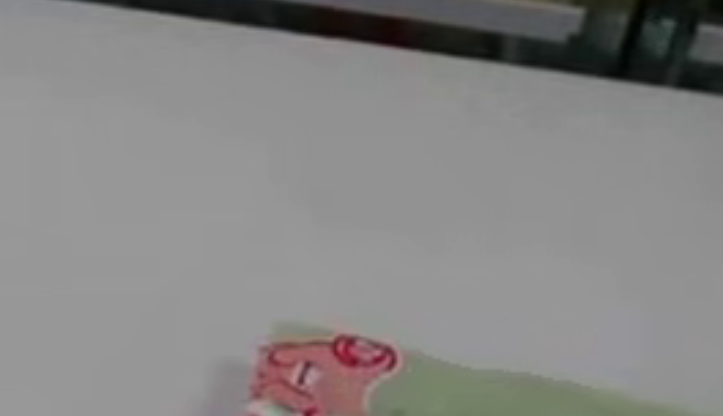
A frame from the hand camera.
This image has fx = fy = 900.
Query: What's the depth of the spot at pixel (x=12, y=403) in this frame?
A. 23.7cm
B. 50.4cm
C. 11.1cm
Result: A. 23.7cm
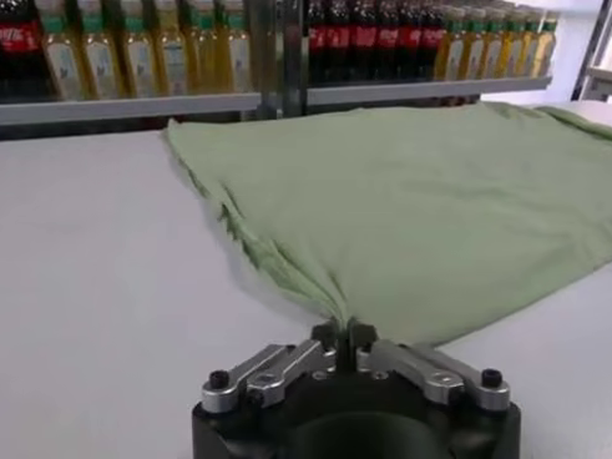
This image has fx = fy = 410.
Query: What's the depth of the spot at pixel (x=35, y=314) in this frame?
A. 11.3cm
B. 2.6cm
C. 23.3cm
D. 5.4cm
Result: C. 23.3cm
